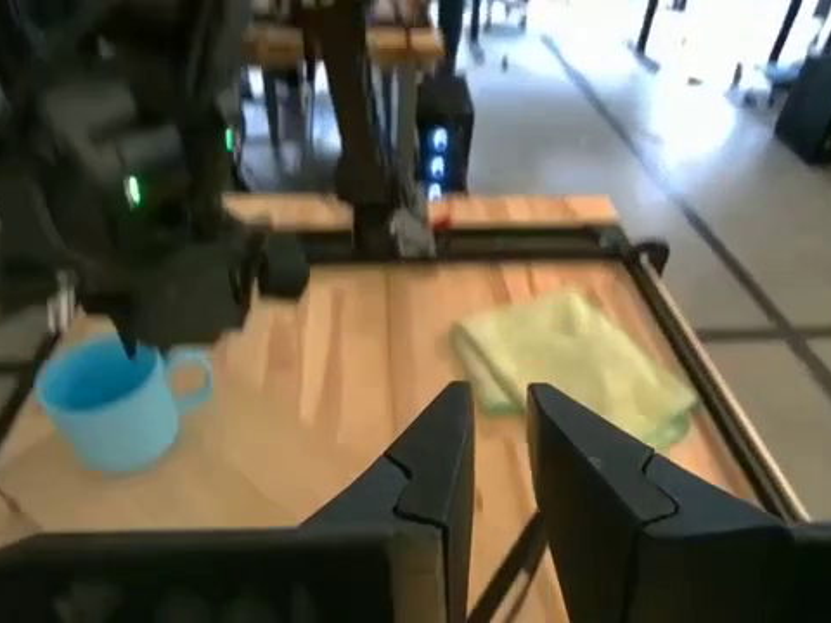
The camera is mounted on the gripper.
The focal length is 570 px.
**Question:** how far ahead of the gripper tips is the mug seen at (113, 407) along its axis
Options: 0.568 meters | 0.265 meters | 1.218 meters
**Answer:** 0.265 meters

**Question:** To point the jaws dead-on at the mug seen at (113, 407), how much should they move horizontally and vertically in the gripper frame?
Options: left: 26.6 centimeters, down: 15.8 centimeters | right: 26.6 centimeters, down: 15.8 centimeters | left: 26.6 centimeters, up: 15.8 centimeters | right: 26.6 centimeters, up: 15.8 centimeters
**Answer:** left: 26.6 centimeters, down: 15.8 centimeters

